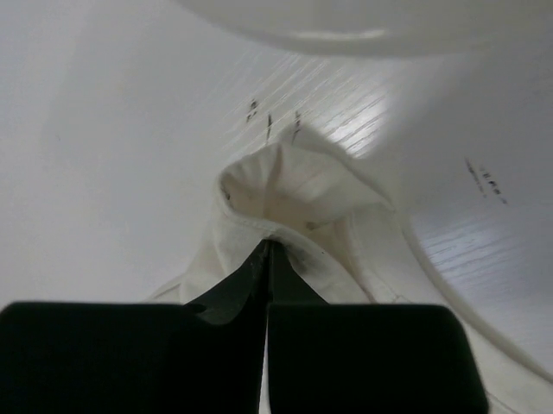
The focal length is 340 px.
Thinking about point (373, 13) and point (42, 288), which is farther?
point (42, 288)

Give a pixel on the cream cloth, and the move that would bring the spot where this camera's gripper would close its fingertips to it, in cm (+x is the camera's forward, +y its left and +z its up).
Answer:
(285, 185), offset (0.6, -0.6, 2.8)

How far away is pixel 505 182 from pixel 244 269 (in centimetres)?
9.5

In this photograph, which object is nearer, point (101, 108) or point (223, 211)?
point (223, 211)

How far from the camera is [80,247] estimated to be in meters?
0.266

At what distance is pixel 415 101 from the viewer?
0.396ft

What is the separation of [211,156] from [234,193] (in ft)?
0.079

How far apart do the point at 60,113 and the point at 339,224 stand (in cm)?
19.0

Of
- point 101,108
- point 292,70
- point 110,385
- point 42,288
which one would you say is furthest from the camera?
point 42,288

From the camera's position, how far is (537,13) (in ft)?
0.320

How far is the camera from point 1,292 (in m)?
0.387

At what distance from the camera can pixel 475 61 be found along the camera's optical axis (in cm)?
10.8

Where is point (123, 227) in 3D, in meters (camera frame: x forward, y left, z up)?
(0.230, 0.110, -0.015)

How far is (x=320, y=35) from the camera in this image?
0.126 metres

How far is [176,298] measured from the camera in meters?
0.234

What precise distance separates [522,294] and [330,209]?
8.2cm

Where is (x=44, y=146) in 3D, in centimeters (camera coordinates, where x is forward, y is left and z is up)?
(23.6, 16.8, 4.1)

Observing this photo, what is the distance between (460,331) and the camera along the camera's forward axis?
0.034m
